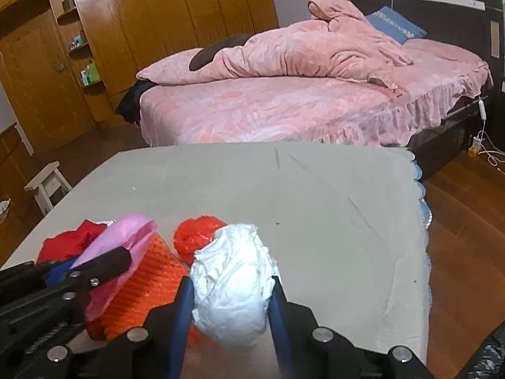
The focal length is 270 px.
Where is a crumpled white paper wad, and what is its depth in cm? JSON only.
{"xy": [234, 282], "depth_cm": 10.5}
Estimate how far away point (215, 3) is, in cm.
238.4
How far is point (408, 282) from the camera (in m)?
0.180
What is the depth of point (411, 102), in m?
0.699
